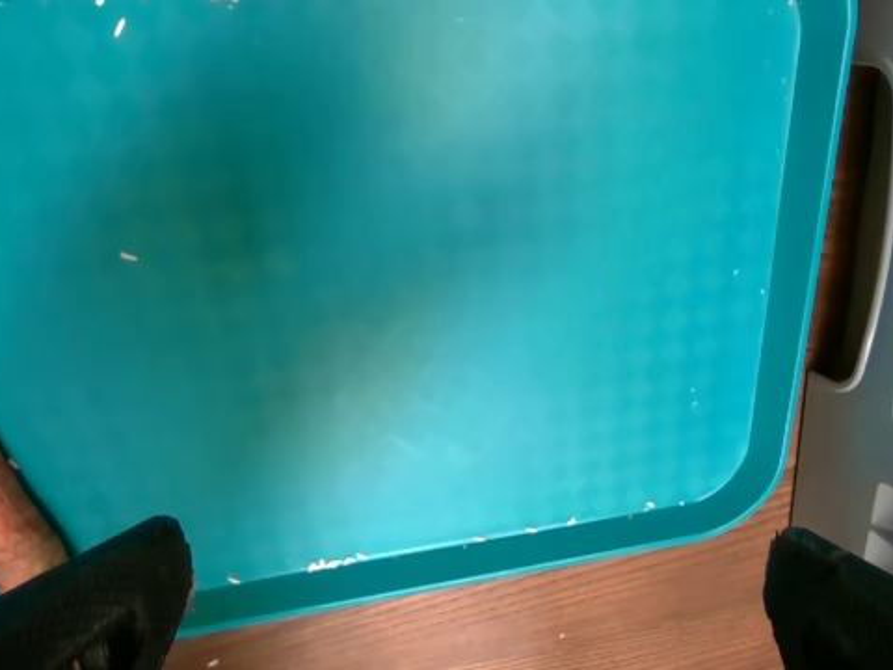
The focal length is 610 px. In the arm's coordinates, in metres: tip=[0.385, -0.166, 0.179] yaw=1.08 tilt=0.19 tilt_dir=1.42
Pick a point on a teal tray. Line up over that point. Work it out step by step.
Teal tray: pixel (352, 263)
Going straight down, the gripper lands at: (404, 255)
Gap right in the image ~ -0.021 m
Gap up in the image ~ -0.002 m
Image right, in the arm's axes = (cos(yaw), sin(yaw)) = (cos(1.08), sin(1.08)) = (0.471, 0.882)
Image up, in the arm's axes = (-sin(yaw), cos(yaw)) = (-0.882, 0.471)
Move = gap right * image right + gap up * image up = -0.021 * (0.471, 0.882) + (-0.002) * (-0.882, 0.471) = (-0.008, -0.019) m
New position = tip + move = (0.385, -0.166) + (-0.008, -0.019) = (0.377, -0.185) m
Distance to move = sqrt((-0.008)**2 + (-0.019)**2) = 0.021 m
Lined up already (within 0.02 m)? 0.021 >= 0.02, so no
